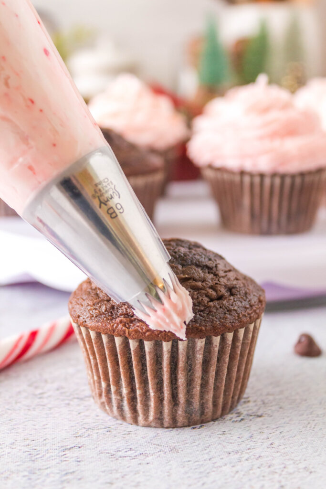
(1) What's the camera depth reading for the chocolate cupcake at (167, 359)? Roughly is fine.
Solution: Estimated at 32 centimeters.
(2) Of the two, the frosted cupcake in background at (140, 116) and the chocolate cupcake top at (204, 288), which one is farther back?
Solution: I'd go with the frosted cupcake in background.
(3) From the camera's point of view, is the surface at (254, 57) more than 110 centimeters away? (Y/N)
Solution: N
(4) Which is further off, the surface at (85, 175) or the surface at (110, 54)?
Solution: The farther one is the surface at (110, 54).
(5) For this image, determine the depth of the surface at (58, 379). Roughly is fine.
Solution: 36 centimeters or so.
